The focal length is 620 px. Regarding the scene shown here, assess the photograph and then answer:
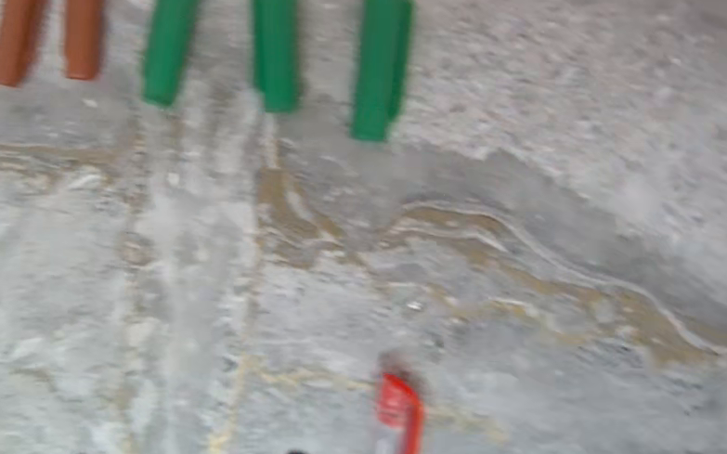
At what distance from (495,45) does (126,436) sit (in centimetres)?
16.2

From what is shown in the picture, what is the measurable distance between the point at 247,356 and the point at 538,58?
0.118 metres

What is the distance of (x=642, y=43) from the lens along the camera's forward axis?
0.618 ft

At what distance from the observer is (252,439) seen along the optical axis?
20.2 centimetres

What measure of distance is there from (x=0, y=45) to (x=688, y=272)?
211 mm

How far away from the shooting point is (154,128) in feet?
0.629

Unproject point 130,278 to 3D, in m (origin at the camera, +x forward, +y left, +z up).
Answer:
(0.197, 0.077, -0.016)

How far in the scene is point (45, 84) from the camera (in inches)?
7.49

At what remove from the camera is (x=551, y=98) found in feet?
0.623

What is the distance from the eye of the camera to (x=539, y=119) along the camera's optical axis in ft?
0.626

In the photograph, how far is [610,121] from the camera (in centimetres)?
19.1

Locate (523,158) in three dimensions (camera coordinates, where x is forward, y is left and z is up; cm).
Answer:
(19.2, -4.2, 1.9)

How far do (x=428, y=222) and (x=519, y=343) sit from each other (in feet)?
0.129

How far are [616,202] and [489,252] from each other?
0.113 ft

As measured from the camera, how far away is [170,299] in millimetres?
198

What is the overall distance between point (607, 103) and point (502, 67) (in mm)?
28

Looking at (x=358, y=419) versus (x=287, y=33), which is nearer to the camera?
(x=287, y=33)

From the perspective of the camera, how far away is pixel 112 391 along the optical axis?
7.92 inches

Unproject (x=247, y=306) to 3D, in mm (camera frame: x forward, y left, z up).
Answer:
(198, 38, -23)
